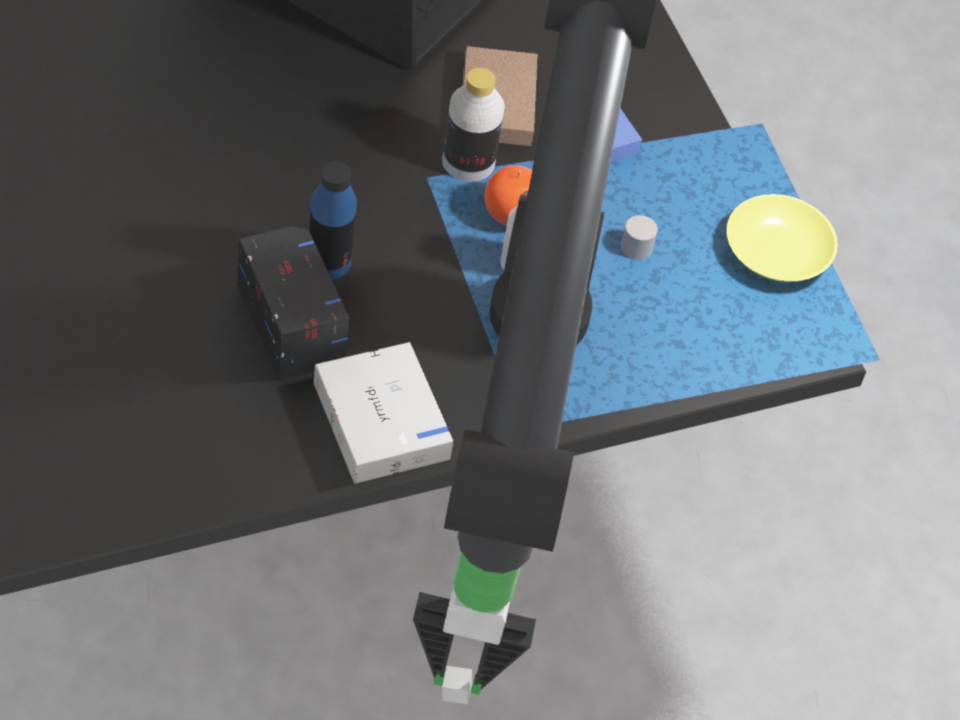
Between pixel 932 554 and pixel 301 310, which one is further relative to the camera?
pixel 932 554

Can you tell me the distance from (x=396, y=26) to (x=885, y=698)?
1.120 metres

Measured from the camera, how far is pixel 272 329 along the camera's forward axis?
7.626 ft

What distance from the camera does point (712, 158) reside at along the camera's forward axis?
260.1cm

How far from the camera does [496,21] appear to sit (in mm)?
2695

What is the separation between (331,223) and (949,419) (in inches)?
50.47

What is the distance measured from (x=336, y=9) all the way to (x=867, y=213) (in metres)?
1.201

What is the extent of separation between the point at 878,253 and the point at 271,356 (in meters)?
1.411

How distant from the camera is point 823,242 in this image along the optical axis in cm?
252.3

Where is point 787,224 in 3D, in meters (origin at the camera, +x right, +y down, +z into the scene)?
(0.336, -0.148, 2.545)

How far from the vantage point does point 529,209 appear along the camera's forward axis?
1875 millimetres

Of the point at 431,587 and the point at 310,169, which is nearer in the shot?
the point at 310,169

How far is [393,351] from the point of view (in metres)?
2.350

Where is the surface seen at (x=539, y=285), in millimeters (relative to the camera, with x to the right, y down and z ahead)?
(47, -59, 1838)

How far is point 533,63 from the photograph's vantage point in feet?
8.614

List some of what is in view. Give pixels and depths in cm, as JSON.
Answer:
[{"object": "box", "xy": [292, 300], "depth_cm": 232.0}, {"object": "bowl", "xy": [781, 238], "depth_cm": 253.5}]

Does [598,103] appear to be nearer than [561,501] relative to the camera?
No

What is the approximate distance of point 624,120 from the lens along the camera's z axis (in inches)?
101.83
